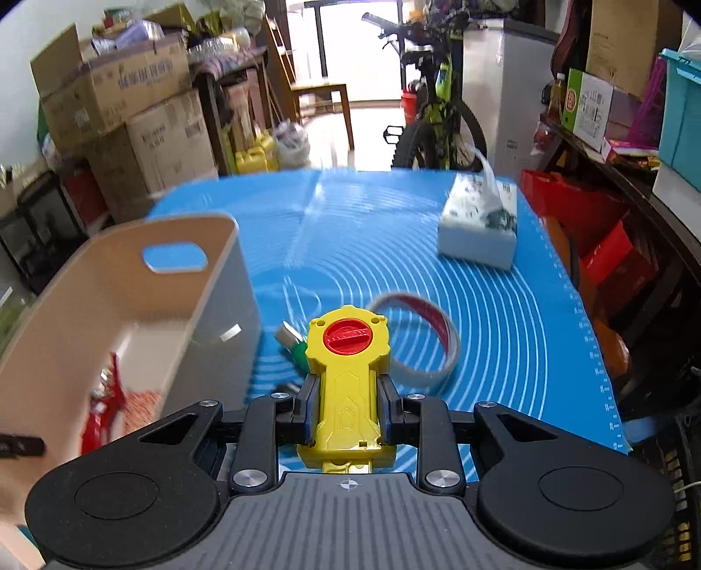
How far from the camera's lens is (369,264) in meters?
0.37

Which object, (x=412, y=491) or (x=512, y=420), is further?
(x=512, y=420)

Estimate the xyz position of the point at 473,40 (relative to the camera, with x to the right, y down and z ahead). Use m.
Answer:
(0.629, -1.359, 1.152)

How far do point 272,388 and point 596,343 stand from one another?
324 mm

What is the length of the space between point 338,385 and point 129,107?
3.317 feet

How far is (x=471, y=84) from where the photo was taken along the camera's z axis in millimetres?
1356

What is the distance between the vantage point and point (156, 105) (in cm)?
74.4

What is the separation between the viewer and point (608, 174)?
1.936 feet

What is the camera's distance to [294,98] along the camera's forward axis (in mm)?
1642

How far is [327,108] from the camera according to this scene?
2230 mm

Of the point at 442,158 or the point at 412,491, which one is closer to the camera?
the point at 412,491

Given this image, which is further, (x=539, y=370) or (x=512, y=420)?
(x=539, y=370)

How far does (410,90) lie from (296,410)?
86.13 inches

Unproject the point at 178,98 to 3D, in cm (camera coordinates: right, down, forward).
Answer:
(-58.1, -70.7, 82.8)

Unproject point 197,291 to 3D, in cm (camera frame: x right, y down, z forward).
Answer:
(-15.4, -1.7, 30.8)

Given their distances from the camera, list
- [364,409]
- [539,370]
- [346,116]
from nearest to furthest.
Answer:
[364,409] → [539,370] → [346,116]

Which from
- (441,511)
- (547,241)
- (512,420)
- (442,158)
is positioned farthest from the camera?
(442,158)

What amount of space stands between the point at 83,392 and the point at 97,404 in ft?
0.12

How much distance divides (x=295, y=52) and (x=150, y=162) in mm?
1763

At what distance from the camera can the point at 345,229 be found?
428mm

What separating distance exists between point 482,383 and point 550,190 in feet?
2.83

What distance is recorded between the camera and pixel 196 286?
0.999 feet

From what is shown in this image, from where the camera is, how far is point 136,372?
28.6 cm
